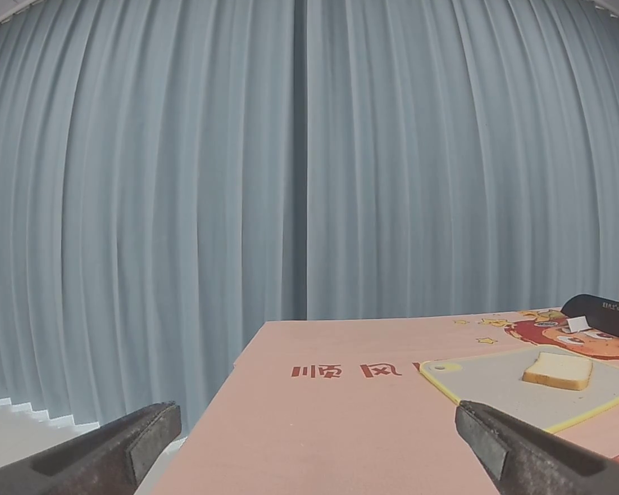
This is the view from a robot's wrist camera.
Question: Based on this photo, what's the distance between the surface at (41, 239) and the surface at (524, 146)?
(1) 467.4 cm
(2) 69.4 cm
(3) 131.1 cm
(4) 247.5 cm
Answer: (4)

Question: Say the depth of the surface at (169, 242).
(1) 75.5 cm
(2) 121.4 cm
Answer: (2)

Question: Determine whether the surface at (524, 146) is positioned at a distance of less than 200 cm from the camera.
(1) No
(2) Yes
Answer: (2)

